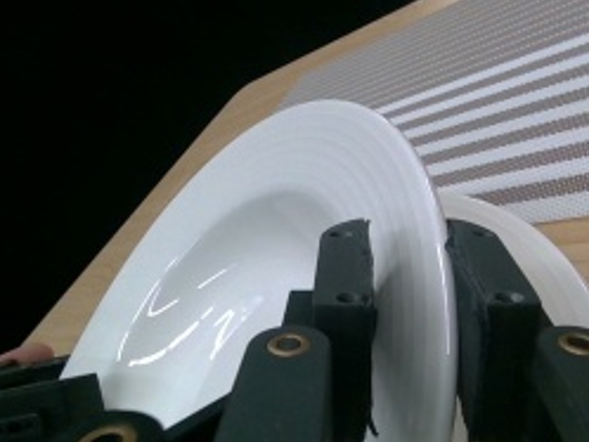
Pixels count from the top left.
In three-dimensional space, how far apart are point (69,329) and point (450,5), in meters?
0.466 meters.

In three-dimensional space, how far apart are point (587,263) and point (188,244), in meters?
0.158 meters.

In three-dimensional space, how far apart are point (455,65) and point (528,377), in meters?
0.338 meters.

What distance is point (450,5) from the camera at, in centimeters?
46.6 centimeters.

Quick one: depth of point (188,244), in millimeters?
222 millimeters.

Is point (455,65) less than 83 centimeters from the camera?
Yep.

